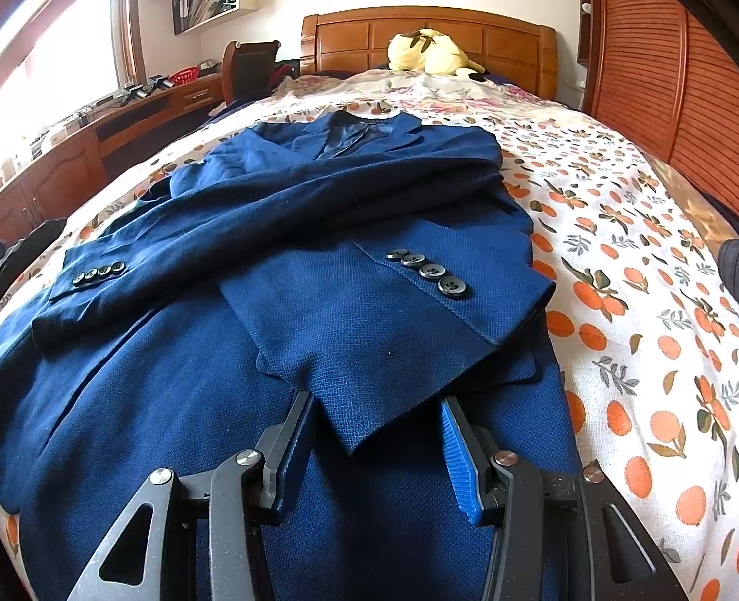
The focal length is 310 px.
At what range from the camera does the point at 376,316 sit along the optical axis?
0.133 metres

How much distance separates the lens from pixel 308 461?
98 mm

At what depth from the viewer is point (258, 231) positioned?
18.4 centimetres

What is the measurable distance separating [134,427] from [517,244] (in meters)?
0.240

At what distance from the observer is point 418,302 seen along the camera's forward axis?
0.452 ft

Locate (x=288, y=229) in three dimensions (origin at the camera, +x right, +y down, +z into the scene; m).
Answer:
(-0.052, -0.046, 0.189)

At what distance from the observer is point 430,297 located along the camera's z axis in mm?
140

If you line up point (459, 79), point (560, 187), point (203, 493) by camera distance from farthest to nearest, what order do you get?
point (459, 79) → point (560, 187) → point (203, 493)

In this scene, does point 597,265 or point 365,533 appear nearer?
point 365,533

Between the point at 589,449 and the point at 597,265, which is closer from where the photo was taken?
the point at 589,449

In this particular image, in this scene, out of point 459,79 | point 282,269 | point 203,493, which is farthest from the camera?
point 459,79

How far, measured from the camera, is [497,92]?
38.56 inches

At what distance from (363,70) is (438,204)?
5.237 ft

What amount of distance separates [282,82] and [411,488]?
1.614m

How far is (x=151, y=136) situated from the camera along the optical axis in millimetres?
996

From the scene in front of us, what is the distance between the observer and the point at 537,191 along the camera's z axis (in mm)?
281

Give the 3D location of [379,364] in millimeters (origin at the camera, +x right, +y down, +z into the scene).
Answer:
(4, 25, 116)

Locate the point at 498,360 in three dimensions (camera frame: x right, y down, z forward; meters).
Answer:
(0.055, 0.025, 0.121)

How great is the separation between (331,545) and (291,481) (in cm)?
3.1

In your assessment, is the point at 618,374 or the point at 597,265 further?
the point at 597,265

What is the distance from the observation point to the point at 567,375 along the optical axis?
12.5 centimetres

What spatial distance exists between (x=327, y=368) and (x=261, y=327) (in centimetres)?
4.6
